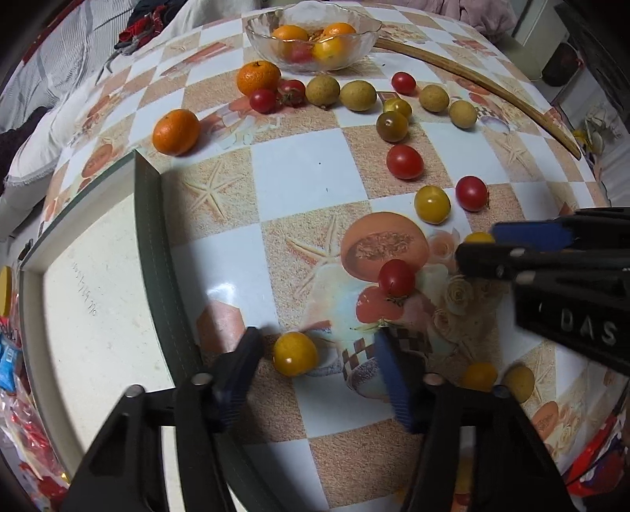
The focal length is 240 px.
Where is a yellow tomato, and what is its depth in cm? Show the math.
Position in the image: (296, 356)
Edge pixels: (273, 361), (314, 345)
Size in the image = √((314 − 273)² + (361 − 345)²) = 44 px
Real size ≈ 2.1 cm
Distance from the camera = focal length × real size / size in the image = 240 × 2.1 / 44 = 11.5 cm
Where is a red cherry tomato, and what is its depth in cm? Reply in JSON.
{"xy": [471, 191], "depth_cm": 12.3}
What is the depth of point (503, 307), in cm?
12.4
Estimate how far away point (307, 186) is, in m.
0.143
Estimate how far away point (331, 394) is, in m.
0.117
